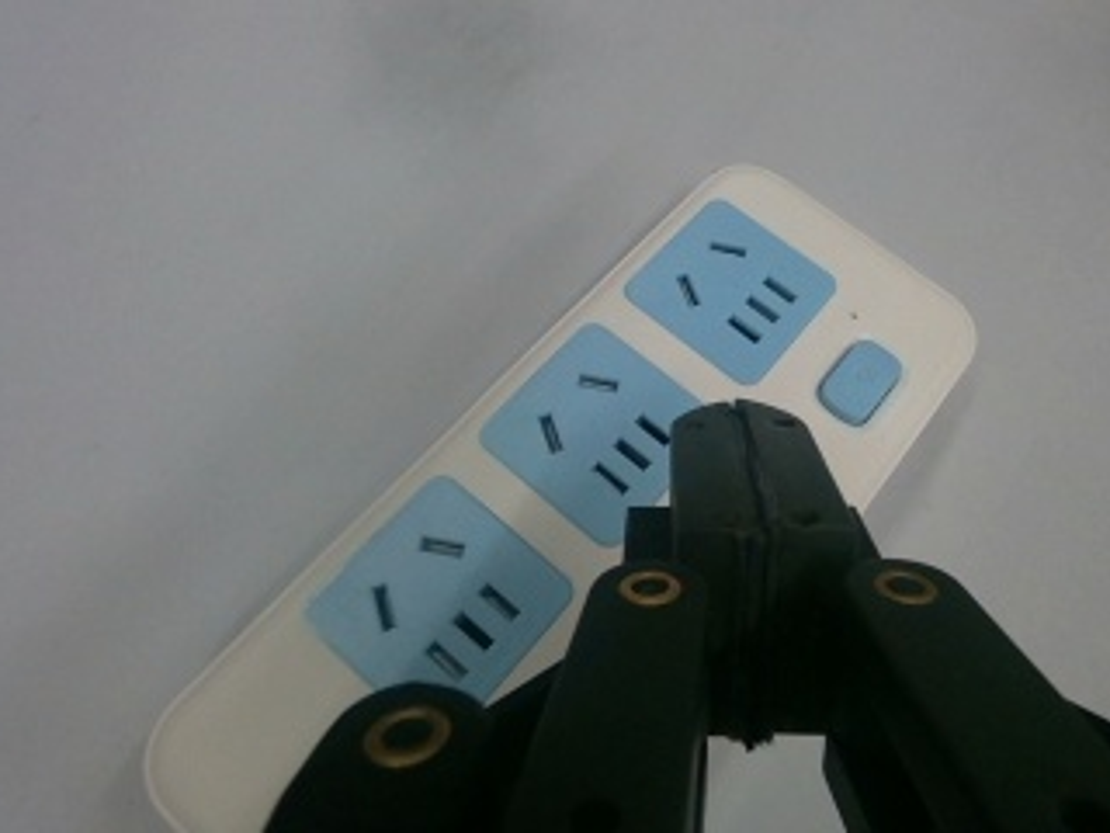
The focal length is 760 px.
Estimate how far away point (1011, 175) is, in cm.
21.5
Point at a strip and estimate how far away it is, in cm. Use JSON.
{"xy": [466, 466], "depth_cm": 14.0}
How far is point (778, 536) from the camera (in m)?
0.08
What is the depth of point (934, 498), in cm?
17.7
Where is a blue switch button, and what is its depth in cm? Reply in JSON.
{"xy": [858, 376], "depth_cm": 15.2}
